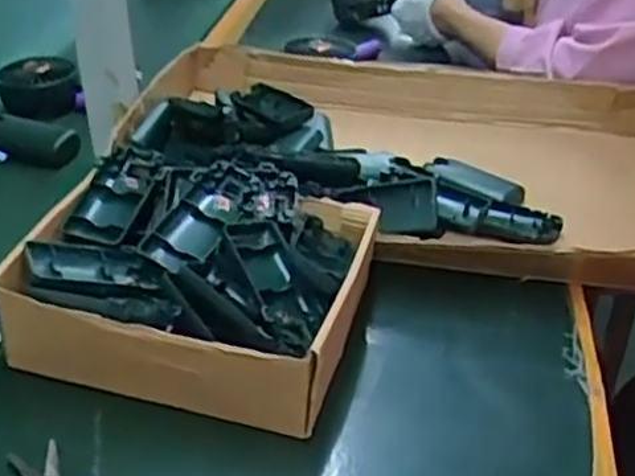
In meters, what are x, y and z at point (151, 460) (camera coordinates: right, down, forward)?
(-0.097, 0.130, 0.464)

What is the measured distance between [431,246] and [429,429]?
0.497 feet

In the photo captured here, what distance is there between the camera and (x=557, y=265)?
61.5 centimetres

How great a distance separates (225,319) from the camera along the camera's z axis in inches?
19.22

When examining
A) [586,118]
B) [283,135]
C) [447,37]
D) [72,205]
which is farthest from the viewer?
[447,37]

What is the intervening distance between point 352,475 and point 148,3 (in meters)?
0.960

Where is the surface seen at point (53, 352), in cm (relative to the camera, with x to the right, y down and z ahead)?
(-16.4, 7.1, 49.9)

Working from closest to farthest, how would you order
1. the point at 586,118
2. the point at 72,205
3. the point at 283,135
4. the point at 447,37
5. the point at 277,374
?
the point at 277,374
the point at 72,205
the point at 283,135
the point at 586,118
the point at 447,37

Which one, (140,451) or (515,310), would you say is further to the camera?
(515,310)

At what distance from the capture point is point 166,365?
1.564ft

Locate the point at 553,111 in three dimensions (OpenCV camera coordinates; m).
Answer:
(0.246, -0.131, 0.868)

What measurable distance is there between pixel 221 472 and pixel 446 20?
73.1cm

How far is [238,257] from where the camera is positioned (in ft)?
1.715

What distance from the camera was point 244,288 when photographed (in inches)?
20.80

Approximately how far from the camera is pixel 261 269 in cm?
53.7

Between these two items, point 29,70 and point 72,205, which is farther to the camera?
point 29,70

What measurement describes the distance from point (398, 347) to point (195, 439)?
16.4 cm

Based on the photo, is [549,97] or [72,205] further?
[549,97]

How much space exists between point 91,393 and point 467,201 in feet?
1.085

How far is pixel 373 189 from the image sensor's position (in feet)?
2.138

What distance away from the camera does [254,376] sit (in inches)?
18.26

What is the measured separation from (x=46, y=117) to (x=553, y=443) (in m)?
0.601

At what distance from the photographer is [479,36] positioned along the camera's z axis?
996mm
